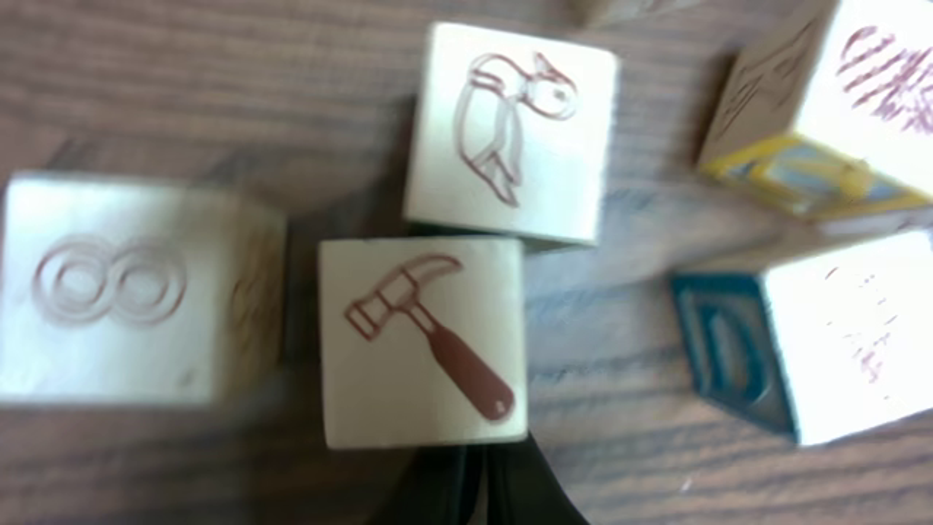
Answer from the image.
<question>When pixel columns are numbered from the left, which object has the smaller column index, the smooth wooden cube seen at (143, 261) or the lettered cube seen at (516, 99)?
A: the lettered cube B: the smooth wooden cube</question>
<answer>B</answer>
<question>If this photo were flipped upside down, would the smooth wooden cube seen at (143, 261) appear below the lettered cube seen at (516, 99)?
A: no B: yes</question>
<answer>A</answer>
<question>Would turning the camera to the left make the yellow-sided cube seen at (821, 136) drift toward the edge of the frame?
A: yes B: no</question>
<answer>A</answer>
<question>If the camera were level and pointing due south, would the smooth wooden cube seen at (143, 261) be toward the east or west?
A: east B: west</question>
<answer>A</answer>
<question>Along the image's horizontal, which way should someone push the lettered cube seen at (516, 99) to move it toward the yellow-sided cube seen at (821, 136), left or right?
A: right B: left</question>
<answer>A</answer>
